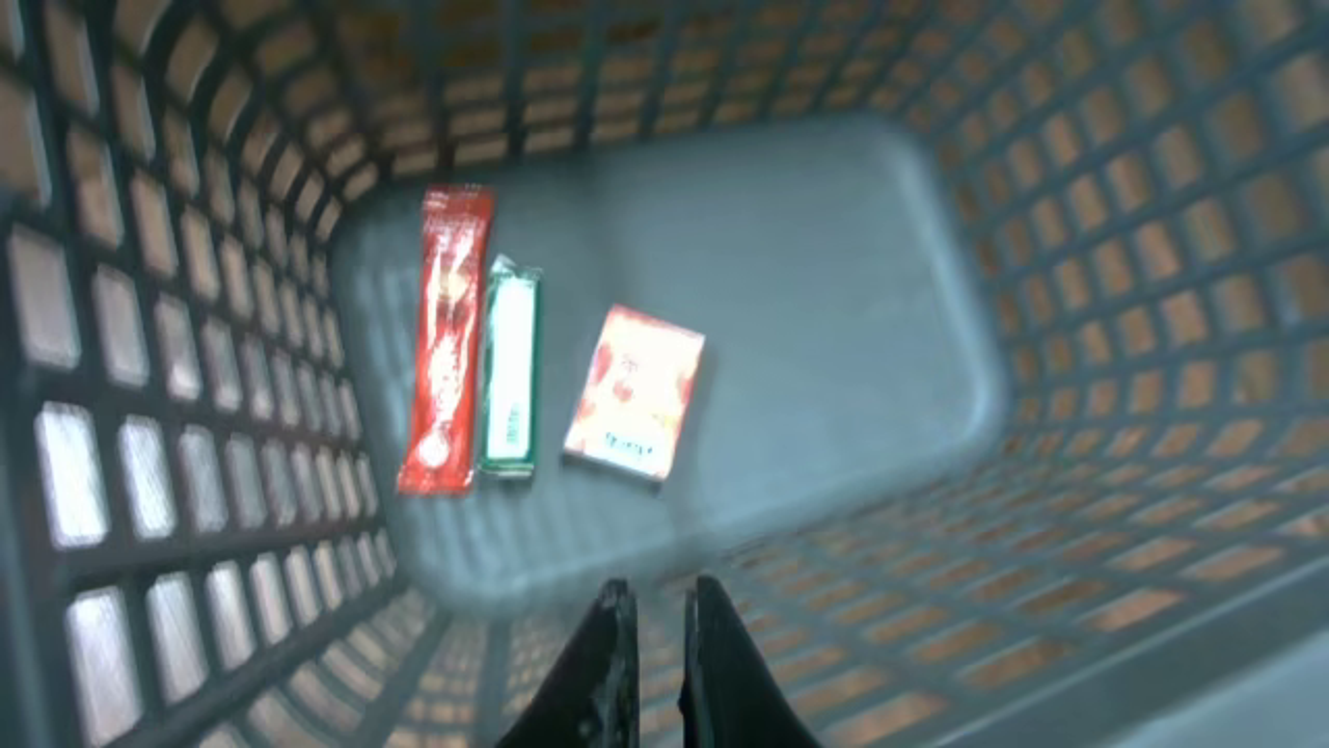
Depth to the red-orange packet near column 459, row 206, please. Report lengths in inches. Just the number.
12.8
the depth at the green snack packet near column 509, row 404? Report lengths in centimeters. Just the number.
31.2
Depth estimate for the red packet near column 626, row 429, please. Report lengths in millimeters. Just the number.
314
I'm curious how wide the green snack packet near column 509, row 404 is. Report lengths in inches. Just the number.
0.9
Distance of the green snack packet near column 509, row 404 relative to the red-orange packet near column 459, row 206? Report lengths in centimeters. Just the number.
9.9
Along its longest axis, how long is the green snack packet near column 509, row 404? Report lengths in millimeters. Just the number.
101
